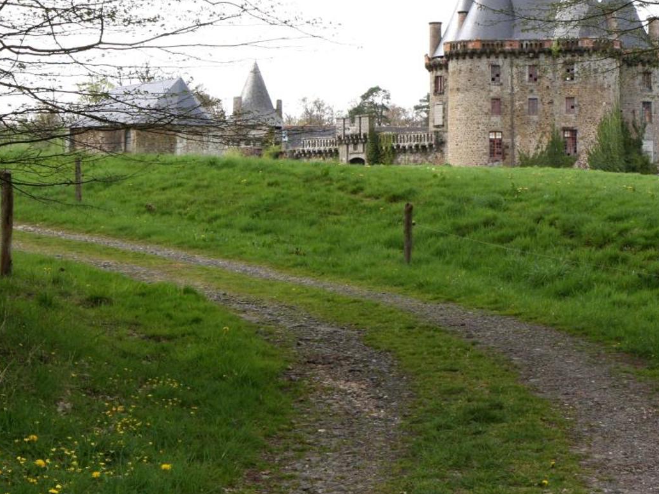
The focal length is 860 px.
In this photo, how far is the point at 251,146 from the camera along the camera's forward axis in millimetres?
7688

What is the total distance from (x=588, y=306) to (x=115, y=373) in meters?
6.45

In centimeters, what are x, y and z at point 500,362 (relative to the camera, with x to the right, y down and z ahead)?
(179, 120, 898)

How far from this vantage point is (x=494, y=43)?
54.5 meters

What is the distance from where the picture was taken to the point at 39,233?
18.8 metres

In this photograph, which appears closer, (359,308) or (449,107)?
(359,308)

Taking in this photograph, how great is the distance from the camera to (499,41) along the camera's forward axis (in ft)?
179

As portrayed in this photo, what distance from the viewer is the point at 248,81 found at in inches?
2464

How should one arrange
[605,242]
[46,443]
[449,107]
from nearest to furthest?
1. [46,443]
2. [605,242]
3. [449,107]

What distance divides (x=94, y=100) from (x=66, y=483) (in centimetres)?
363

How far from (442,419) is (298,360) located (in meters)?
2.40

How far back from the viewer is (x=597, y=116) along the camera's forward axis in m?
53.6

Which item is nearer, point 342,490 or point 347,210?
point 342,490

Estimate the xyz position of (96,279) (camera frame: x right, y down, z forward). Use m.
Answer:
(-3.08, 0.41, 11.95)

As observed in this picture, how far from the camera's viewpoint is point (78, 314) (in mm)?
9729

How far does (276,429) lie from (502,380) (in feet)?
7.90

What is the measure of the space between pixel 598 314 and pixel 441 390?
3.71 m

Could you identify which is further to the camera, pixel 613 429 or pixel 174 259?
pixel 174 259

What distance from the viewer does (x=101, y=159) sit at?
8686 mm

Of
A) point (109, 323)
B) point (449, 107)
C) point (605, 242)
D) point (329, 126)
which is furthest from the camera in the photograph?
point (329, 126)

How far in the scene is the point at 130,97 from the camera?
7.68m

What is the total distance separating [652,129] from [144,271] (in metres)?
49.5

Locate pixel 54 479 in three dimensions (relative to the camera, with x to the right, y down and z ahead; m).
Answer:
(-1.51, 1.28, 5.06)
